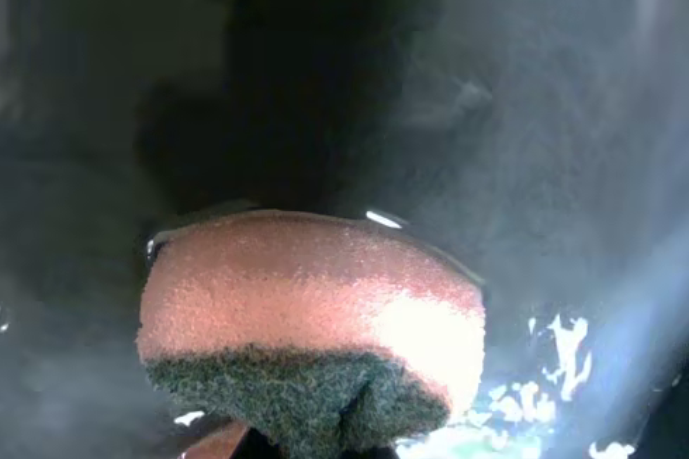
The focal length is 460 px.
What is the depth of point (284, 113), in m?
0.070
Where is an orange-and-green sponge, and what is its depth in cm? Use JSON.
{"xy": [312, 317], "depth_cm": 6.7}
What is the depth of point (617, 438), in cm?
10.3
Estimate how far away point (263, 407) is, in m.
0.069
